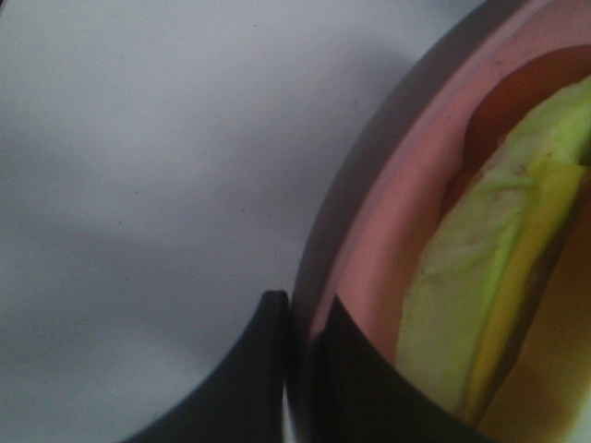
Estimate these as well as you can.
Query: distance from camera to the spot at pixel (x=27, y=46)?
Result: 6.7 inches.
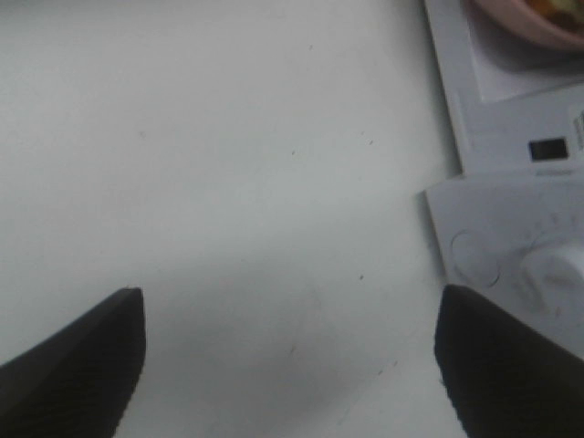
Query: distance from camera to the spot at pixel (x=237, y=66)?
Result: 10.8 inches.
